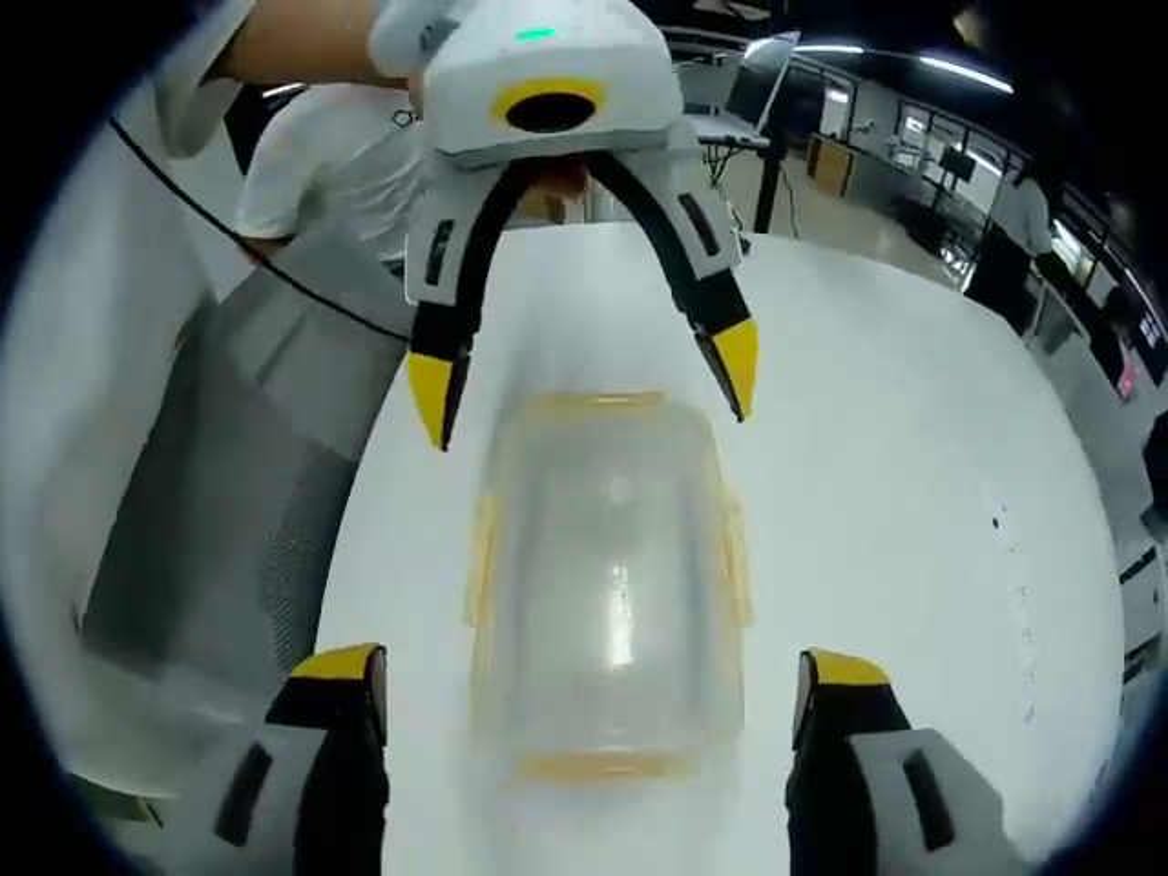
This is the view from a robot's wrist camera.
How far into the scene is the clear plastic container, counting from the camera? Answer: approximately 213 millimeters
